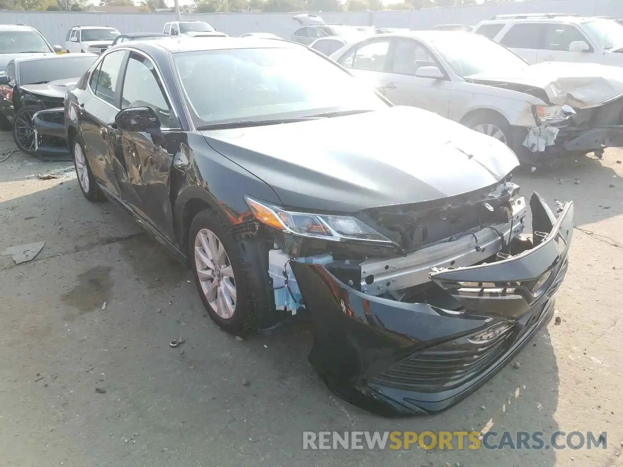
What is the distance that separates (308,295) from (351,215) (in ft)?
1.42

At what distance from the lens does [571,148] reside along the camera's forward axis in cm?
580

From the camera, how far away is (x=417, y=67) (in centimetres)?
681

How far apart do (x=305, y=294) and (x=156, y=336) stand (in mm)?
1398

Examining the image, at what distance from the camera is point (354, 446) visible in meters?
2.37

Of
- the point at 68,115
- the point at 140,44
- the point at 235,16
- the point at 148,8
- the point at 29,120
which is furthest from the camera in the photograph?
the point at 148,8

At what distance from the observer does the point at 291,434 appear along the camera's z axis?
2434mm

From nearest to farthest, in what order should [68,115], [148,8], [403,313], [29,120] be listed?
[403,313] → [68,115] → [29,120] → [148,8]

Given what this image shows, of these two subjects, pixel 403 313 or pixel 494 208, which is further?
pixel 494 208

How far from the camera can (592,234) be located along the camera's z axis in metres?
4.57

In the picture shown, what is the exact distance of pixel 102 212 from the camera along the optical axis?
17.9ft

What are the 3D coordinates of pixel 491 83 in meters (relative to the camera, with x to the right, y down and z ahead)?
(2.25, -1.87, 6.20)

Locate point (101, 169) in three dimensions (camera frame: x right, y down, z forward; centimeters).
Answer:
(-198, -60, 467)

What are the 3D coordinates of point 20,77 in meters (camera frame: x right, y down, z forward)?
(-4.73, -2.53, 8.05)

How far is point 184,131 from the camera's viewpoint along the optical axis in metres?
3.12

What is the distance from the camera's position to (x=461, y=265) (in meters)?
2.48

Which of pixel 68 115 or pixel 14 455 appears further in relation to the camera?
pixel 68 115

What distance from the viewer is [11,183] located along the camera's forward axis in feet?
21.7

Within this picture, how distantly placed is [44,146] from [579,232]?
732 cm

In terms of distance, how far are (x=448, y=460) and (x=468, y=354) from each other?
1.69 ft

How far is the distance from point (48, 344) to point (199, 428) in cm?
137

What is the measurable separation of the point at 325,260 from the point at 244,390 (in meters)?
0.96

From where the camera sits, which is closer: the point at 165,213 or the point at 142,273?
the point at 165,213
